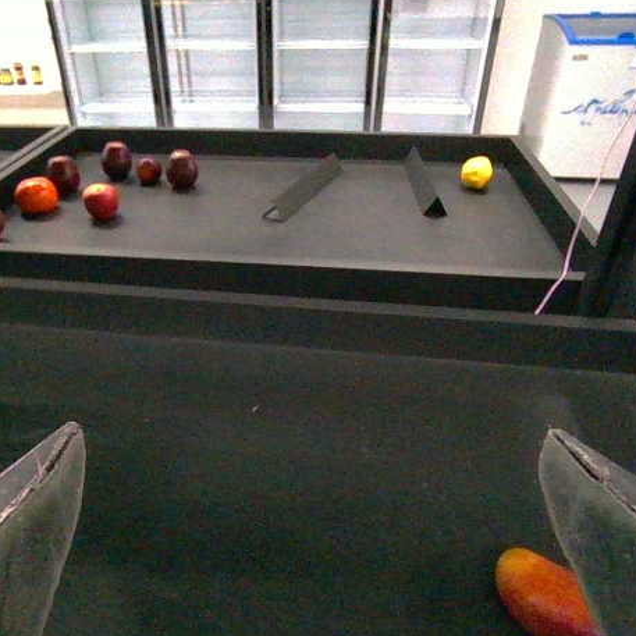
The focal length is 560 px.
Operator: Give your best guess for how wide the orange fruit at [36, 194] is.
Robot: ~0.09 meters
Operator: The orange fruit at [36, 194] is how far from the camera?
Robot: ~1.20 meters
